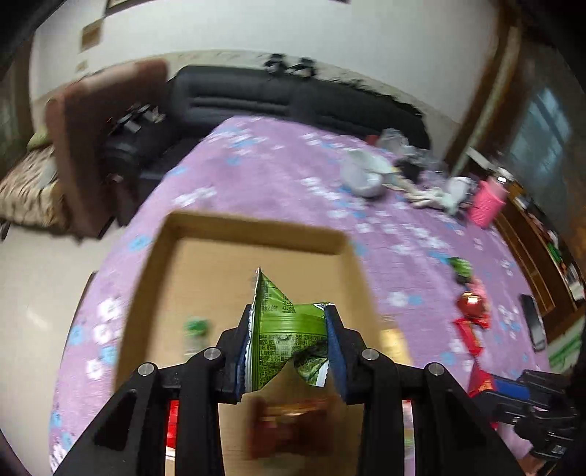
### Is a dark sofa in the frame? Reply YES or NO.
YES

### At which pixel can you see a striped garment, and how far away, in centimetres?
Not in frame

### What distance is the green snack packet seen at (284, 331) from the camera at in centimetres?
About 9.5 cm

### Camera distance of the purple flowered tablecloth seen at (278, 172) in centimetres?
About 37.2 cm

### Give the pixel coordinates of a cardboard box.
(234, 271)

